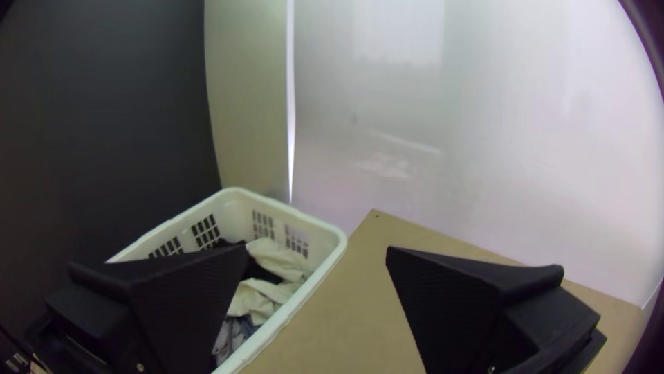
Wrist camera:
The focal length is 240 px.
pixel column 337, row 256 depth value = 444 mm
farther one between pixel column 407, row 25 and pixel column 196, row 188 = pixel column 196, row 188
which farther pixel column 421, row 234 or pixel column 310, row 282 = pixel column 421, row 234
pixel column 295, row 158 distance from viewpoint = 857 mm
